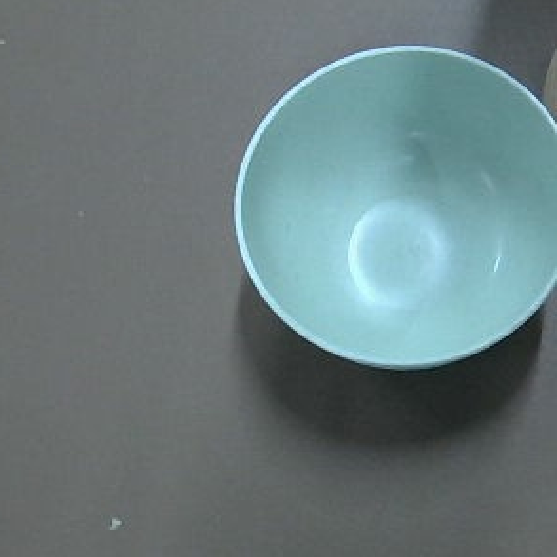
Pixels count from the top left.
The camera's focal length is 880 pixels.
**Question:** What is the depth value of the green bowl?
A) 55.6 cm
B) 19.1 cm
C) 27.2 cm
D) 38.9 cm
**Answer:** D

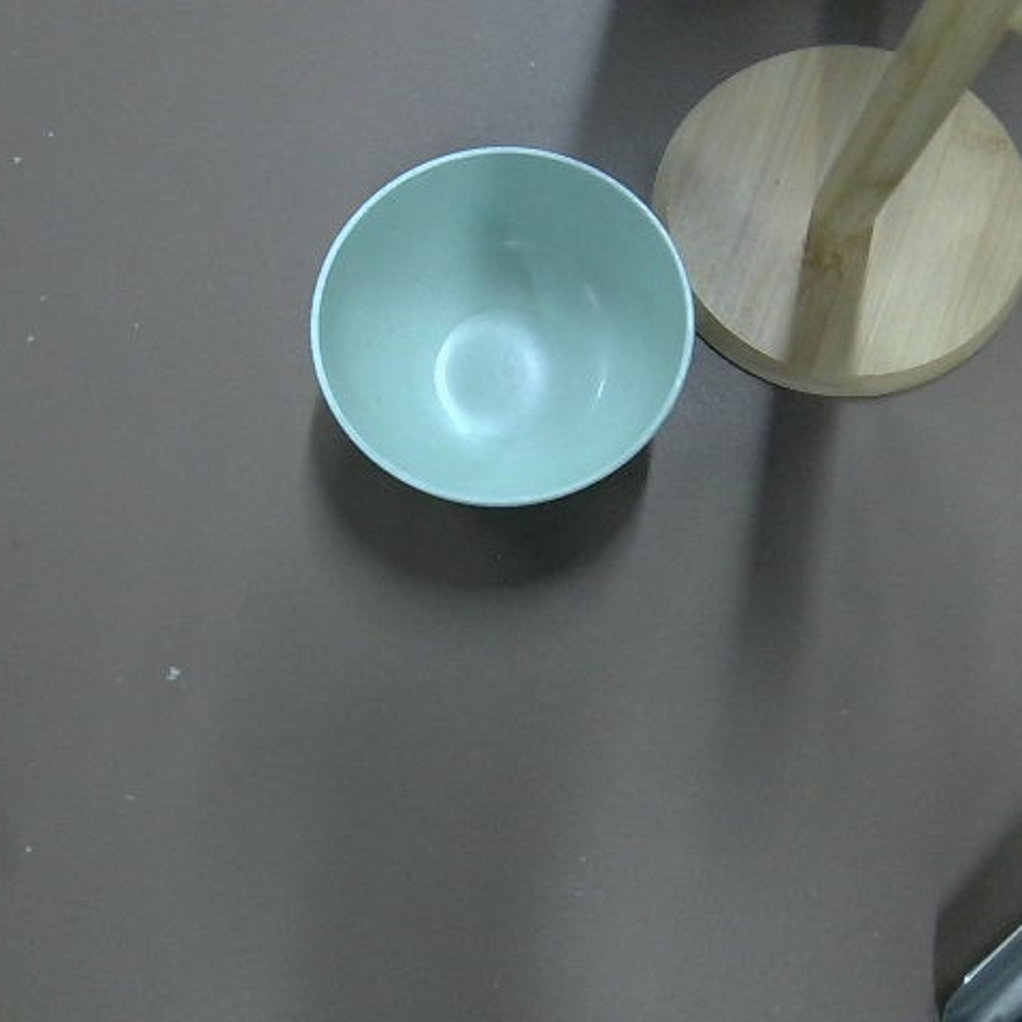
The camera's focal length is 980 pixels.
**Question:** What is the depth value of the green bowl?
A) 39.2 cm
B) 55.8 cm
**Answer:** A

